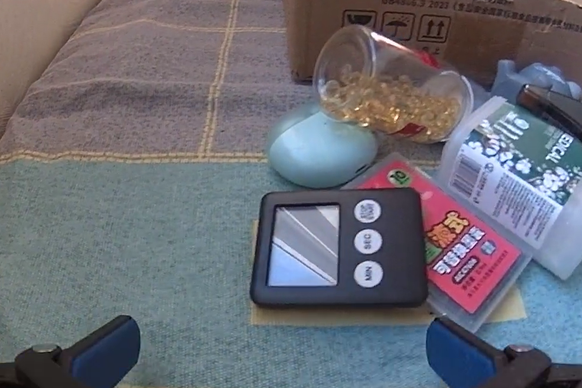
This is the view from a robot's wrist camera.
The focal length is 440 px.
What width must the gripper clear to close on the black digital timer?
~6.7cm
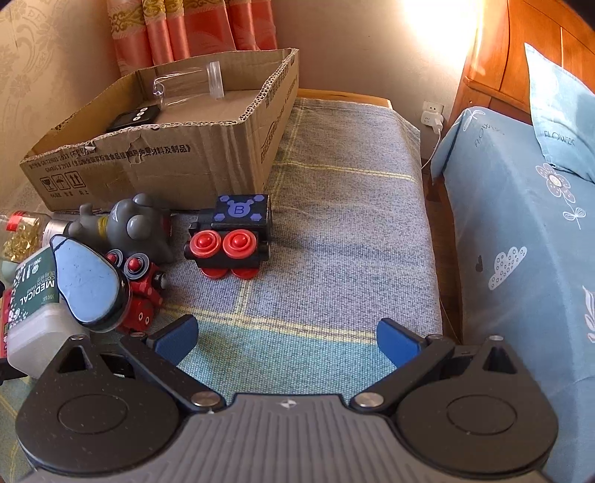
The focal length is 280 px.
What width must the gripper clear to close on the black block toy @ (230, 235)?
~4.9cm
